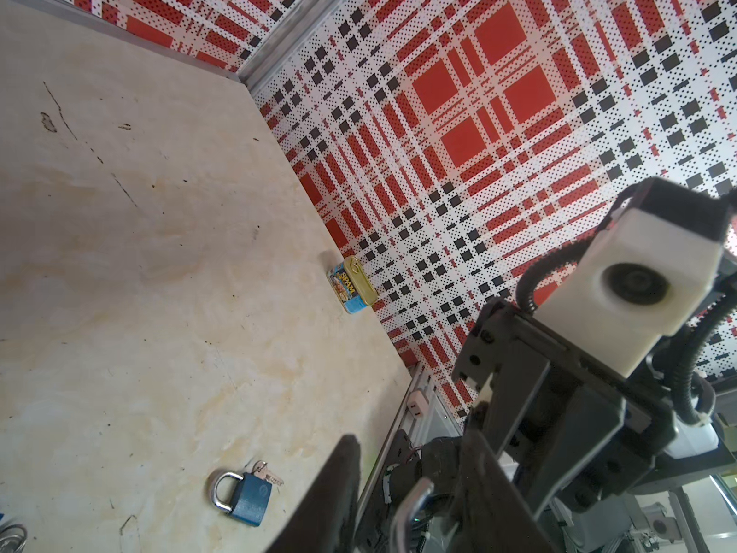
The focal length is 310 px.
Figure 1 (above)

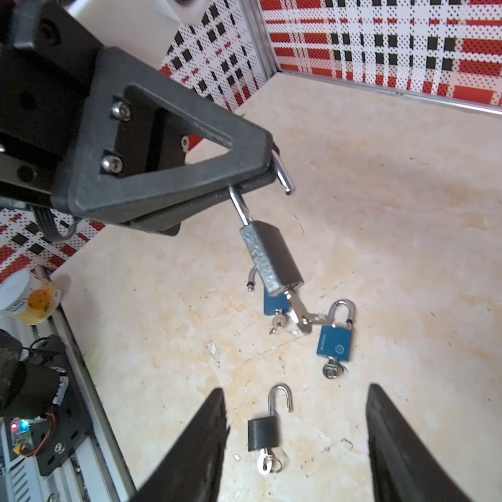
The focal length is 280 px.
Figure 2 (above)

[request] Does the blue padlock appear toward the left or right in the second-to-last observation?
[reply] left
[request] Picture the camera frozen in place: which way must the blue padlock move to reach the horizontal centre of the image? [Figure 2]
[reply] left
